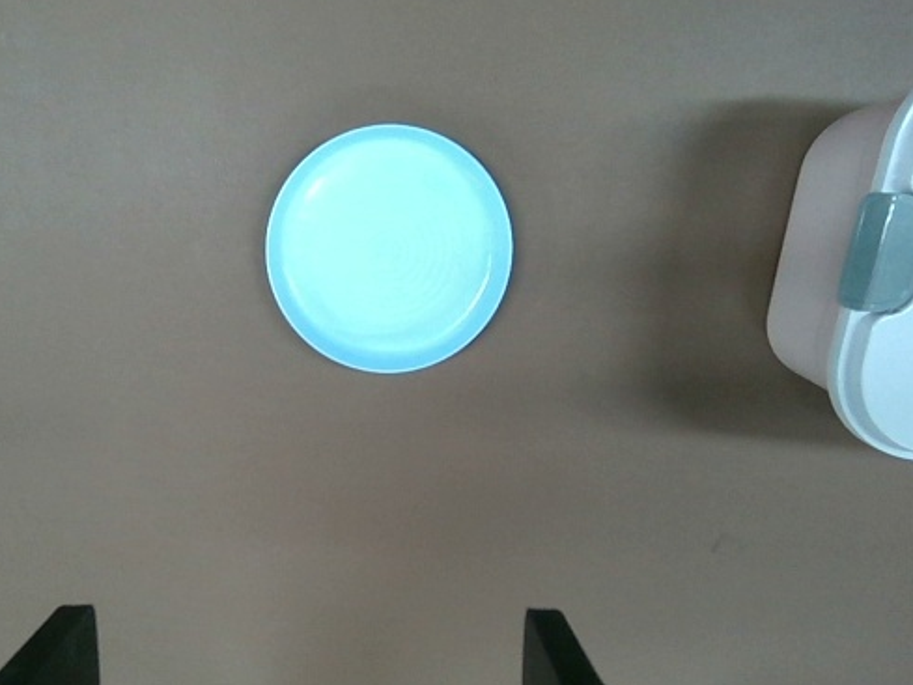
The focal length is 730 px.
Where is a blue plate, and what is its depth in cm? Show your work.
Location: (389, 232)
Edges: (389, 125), (389, 372)
Span in pixels = 372 - 125 = 247 px
Actual span ≈ 18.5 cm
Depth = focal length × actual span / span in pixels = 730 × 18.5 / 247 = 54.7 cm
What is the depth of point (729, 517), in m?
0.602
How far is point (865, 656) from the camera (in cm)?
62.7
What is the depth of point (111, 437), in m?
0.611
